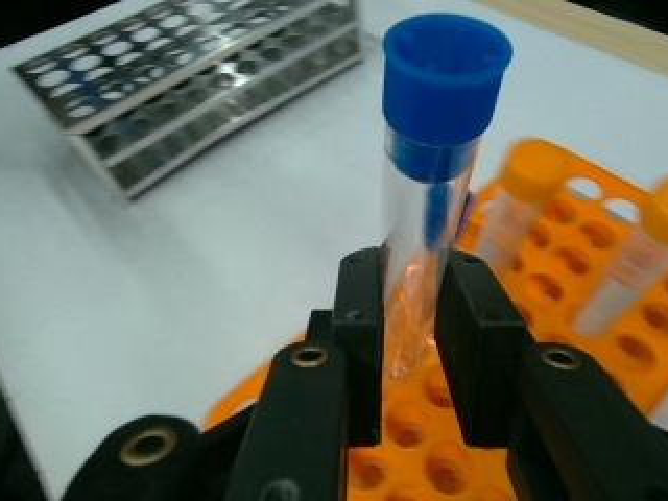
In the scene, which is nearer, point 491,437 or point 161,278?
point 491,437

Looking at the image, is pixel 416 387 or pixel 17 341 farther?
pixel 17 341

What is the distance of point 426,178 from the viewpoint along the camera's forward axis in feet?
0.199

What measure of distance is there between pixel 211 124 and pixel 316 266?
151 millimetres

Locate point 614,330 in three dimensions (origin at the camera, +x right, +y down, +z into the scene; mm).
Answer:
(121, 35, 187)

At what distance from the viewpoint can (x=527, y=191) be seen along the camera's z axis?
14.1 centimetres

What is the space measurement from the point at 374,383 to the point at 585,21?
51.7 cm

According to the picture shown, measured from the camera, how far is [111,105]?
293 mm

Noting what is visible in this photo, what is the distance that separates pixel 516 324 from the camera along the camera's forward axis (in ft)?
0.230

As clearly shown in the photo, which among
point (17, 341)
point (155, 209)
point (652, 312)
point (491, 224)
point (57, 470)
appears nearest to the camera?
point (491, 224)

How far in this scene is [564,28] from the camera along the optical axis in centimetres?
44.4

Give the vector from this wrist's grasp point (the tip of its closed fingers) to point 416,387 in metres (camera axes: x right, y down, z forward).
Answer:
(0.018, 0.048, 0.074)

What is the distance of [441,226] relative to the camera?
0.070 meters

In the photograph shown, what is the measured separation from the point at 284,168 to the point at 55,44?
34.2cm

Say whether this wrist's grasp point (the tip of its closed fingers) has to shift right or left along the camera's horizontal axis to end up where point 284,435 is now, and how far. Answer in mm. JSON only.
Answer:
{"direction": "left", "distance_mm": 22}

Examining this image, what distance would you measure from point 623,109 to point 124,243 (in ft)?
1.255

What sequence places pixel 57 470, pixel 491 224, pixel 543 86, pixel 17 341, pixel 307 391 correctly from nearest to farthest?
pixel 307 391, pixel 491 224, pixel 57 470, pixel 17 341, pixel 543 86

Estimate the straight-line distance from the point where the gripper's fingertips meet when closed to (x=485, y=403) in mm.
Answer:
42

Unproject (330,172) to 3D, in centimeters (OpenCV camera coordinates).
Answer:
(-0.2, -5.8, 33.6)

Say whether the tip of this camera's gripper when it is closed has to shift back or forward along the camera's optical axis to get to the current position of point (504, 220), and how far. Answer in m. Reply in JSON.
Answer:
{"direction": "forward", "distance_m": 0.047}

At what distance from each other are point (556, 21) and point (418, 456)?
46.7 centimetres

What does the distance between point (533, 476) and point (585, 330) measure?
14.4cm

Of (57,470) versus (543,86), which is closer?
(57,470)

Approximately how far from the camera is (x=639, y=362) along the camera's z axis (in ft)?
0.599

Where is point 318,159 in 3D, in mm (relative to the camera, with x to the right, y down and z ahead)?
(-11, -69, 346)

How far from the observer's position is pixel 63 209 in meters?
0.349

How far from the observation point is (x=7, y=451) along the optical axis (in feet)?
1.228
